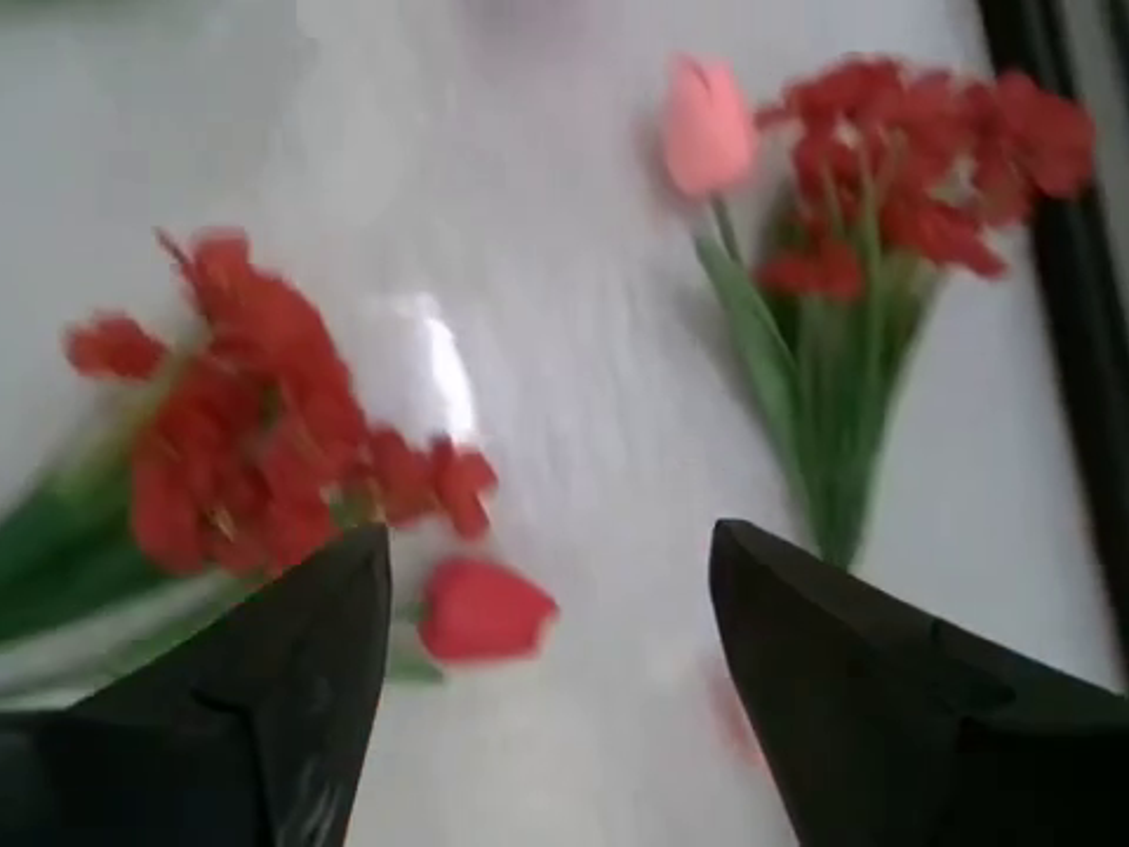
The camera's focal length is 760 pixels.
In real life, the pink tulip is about 0.048 metres long.
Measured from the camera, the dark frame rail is 0.325 metres away.
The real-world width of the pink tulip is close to 0.034 metres.
